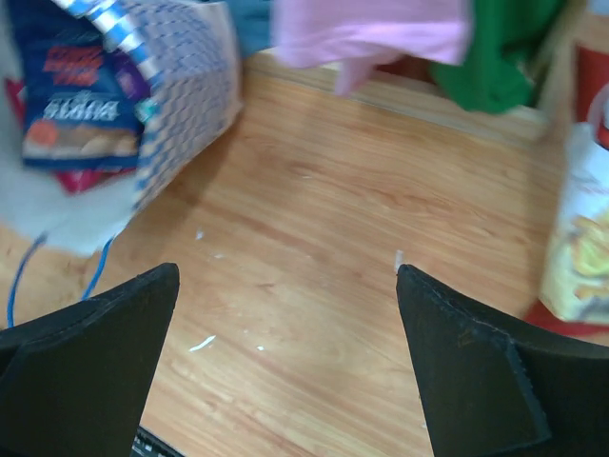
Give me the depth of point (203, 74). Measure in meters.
That's 0.383m.

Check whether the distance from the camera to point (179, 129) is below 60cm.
Yes.

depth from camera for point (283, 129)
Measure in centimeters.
Estimated at 50.8cm.

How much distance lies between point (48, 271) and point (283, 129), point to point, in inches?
Somewhere around 15.0in.

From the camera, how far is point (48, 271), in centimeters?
It's about 51.0cm away.

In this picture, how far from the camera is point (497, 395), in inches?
About 2.9in.

